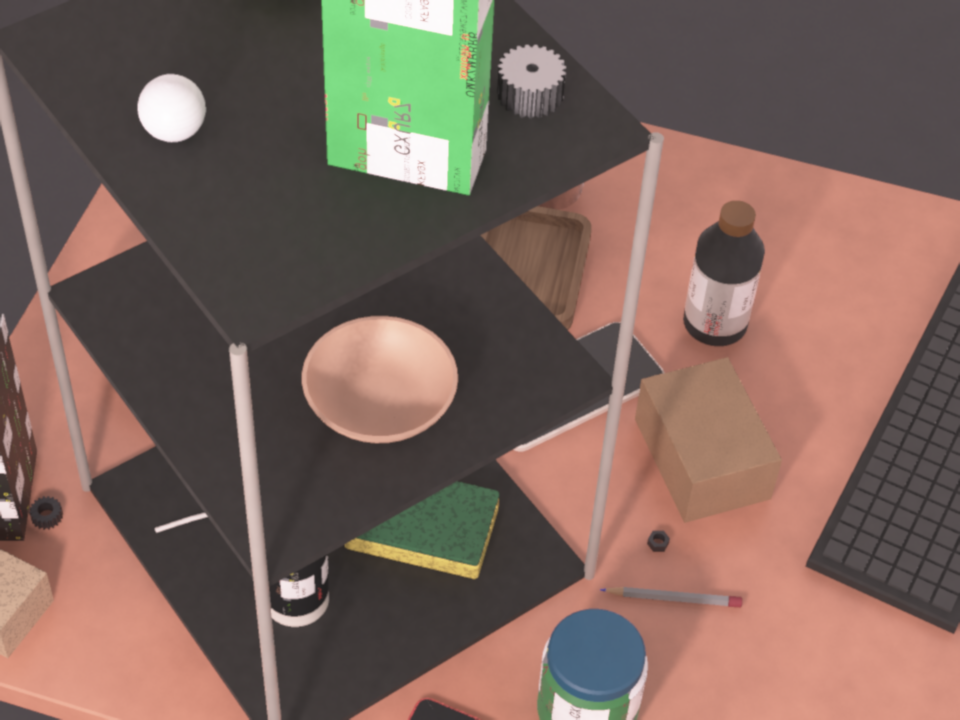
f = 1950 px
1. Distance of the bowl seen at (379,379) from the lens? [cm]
138
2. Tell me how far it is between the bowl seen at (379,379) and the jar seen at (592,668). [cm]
27
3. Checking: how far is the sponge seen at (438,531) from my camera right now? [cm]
157
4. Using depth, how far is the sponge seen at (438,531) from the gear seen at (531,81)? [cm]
50
